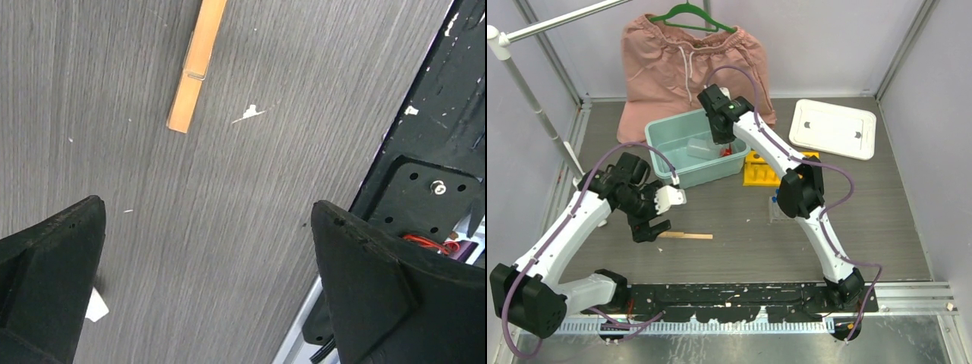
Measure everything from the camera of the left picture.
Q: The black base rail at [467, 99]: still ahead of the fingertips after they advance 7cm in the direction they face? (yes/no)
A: Yes
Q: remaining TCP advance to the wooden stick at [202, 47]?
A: Close to 10.9cm.
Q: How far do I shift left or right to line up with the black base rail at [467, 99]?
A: My estimate is 17.6cm to the right.
